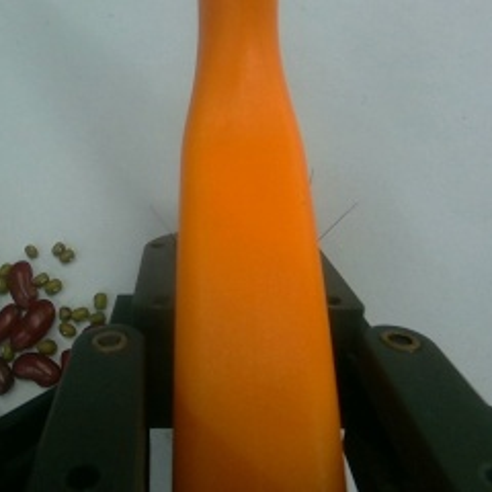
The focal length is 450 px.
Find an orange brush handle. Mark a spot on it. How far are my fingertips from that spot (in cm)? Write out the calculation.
Where the fingertips would meet: pixel (223, 271), depth ≈ 11.2 cm
Orange brush handle: pixel (257, 413), depth ≈ 6.4 cm
Forward = object depth - fingertip depth = 6.4 - 11.2 = -4.8 cm
Right of the fingertips ≈ 0.1 cm
Down from the fingertips ≈ 1.8 cm
Straight-line distance = sqrt(forward^2 + right^2 + down^2) = sqrt((-4.8)^2 + 0.1^2 + 1.8^2) = 5.1 cm
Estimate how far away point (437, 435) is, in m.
0.053
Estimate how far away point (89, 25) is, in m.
0.185
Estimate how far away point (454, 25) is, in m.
0.181
